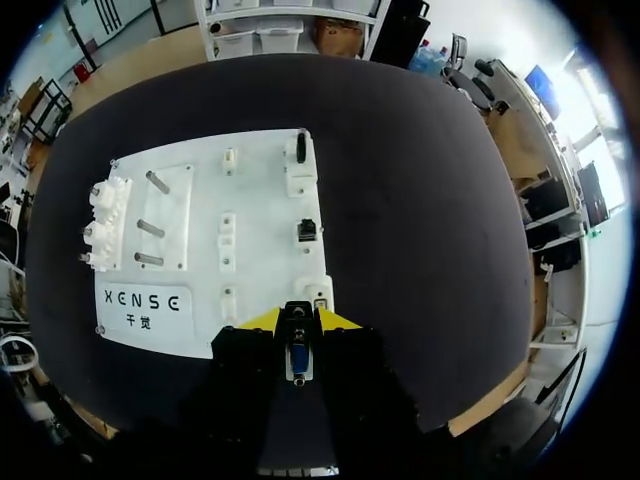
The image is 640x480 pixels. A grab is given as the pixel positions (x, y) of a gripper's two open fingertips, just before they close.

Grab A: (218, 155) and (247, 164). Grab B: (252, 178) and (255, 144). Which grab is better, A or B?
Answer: A

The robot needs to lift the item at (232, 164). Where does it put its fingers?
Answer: [[217, 160], [245, 163]]

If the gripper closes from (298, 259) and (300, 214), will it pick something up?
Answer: Yes

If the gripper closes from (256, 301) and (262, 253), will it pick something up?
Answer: No

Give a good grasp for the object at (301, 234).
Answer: [[285, 236], [325, 237]]

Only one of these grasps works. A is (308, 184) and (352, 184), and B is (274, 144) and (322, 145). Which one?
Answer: B

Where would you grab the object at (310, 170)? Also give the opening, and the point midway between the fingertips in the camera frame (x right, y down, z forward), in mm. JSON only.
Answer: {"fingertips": [[282, 158], [315, 156]], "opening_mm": 33, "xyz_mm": [-9, -77, 204]}

